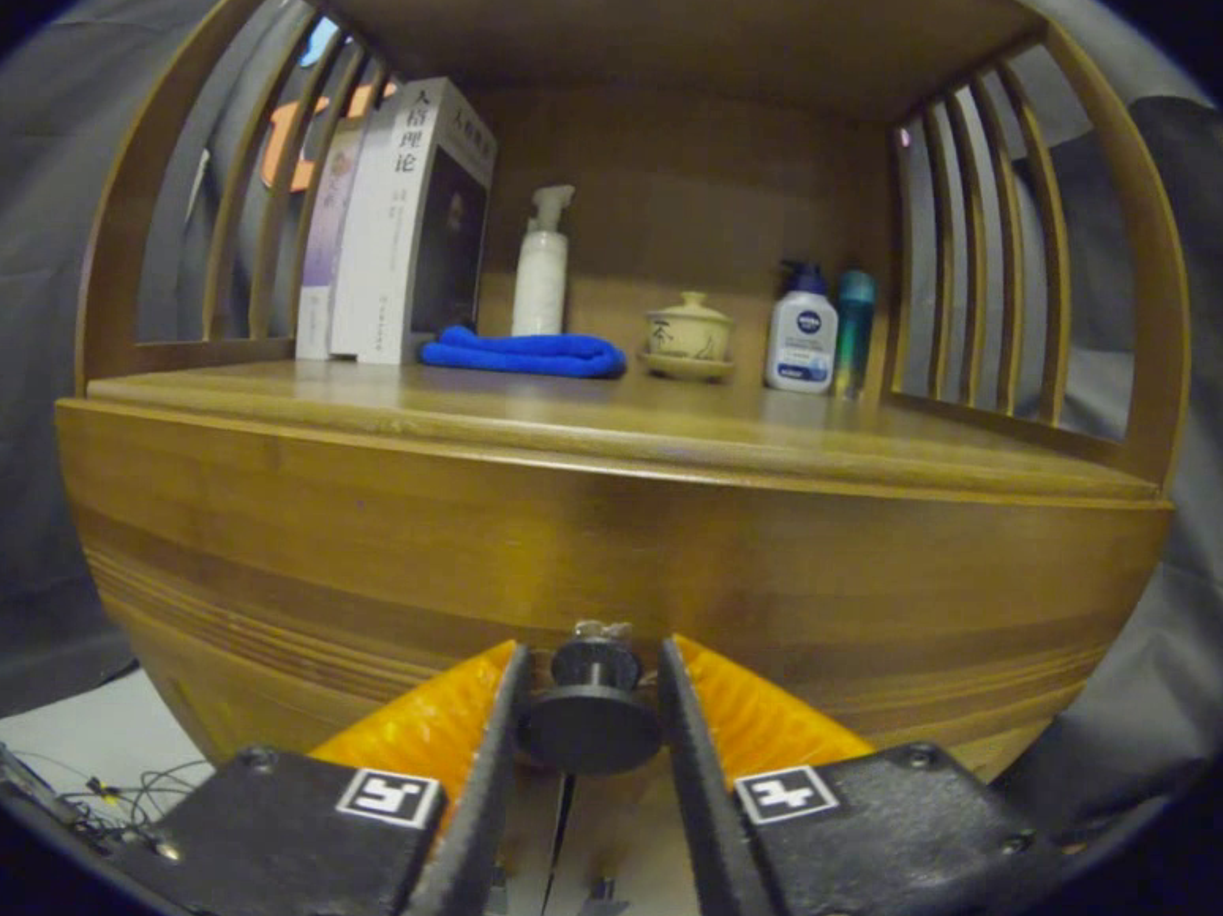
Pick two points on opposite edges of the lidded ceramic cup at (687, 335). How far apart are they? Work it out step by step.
Real size ≈ 6.9 cm
Edge pixels: (647, 331), (731, 340)
Apparent size = √((731 - 647)² + (340 - 331)²) = 84 px
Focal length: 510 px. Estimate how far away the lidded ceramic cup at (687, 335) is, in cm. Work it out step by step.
Depth = focal length × real size / apparent size = 510 × 6.9 / 84 = 41.9 cm
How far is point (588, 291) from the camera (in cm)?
47.0
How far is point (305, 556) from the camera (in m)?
0.137
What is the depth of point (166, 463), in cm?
13.6
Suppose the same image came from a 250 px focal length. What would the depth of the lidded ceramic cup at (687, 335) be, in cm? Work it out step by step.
Depth = focal length × real size / apparent size = 250 × 6.9 / 84 = 20.5 cm
